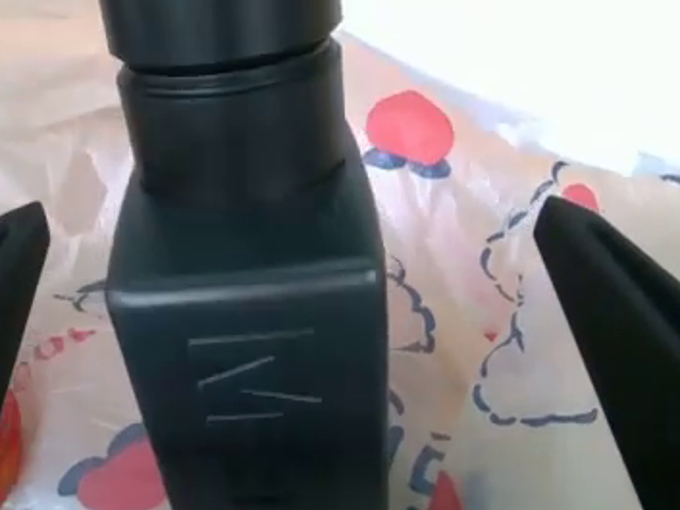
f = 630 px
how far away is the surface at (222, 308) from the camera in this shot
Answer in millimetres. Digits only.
76
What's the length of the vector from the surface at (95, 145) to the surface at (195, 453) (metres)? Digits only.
0.209
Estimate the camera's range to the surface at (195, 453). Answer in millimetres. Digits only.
92
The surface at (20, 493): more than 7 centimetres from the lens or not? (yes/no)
Yes.
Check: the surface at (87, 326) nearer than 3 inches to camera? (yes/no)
No.
